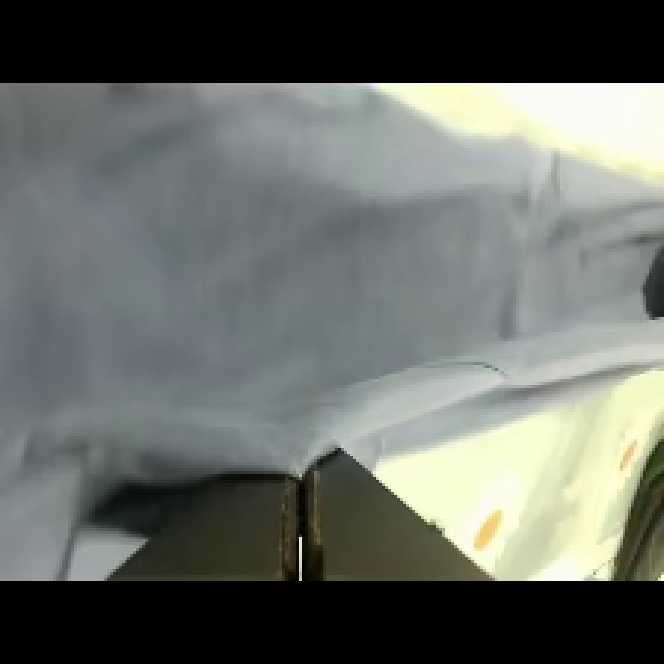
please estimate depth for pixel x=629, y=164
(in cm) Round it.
46
